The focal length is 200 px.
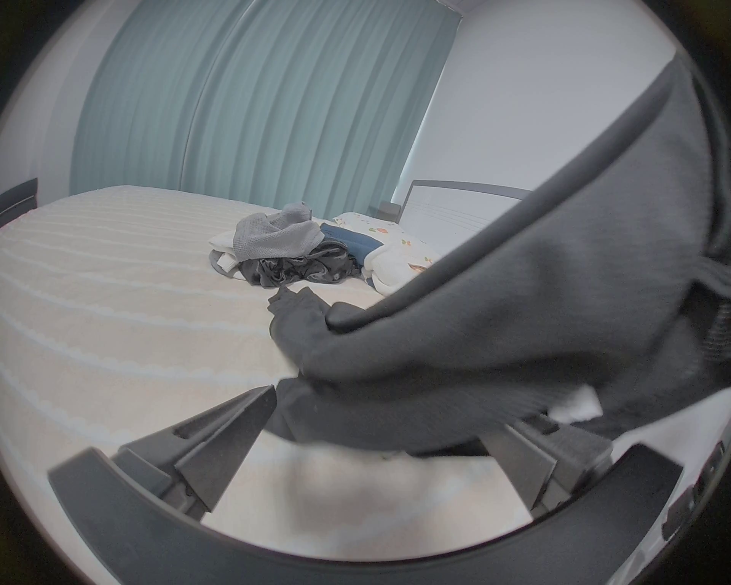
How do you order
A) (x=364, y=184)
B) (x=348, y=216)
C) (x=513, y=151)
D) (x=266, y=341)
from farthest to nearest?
(x=364, y=184) → (x=348, y=216) → (x=513, y=151) → (x=266, y=341)

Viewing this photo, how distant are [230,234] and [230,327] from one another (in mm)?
206

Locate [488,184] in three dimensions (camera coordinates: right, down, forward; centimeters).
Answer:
(52.6, -46.0, 69.3)

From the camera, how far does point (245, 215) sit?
75.9cm

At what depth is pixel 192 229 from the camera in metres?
0.439

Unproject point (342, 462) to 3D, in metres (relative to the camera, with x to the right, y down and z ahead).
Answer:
(-0.019, 0.145, 0.134)

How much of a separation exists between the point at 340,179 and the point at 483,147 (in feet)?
3.496

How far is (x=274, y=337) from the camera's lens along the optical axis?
230 mm

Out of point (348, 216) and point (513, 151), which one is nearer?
point (513, 151)

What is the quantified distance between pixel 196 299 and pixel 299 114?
1.566 m

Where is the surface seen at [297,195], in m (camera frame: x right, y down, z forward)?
(-0.525, -0.744, 1.393)

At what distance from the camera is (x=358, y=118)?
3.960ft

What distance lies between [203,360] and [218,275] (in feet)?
0.652

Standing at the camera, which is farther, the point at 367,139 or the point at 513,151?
the point at 367,139

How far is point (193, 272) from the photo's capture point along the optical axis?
28.6cm

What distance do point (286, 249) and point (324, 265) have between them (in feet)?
0.347

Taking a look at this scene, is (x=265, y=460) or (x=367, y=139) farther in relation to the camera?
(x=367, y=139)

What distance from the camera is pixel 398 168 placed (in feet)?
4.903

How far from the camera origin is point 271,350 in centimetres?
22.0

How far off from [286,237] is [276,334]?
18.7cm

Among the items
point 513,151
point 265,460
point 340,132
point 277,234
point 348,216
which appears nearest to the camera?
point 265,460

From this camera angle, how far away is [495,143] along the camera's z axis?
656mm

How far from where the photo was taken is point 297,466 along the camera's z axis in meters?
0.121
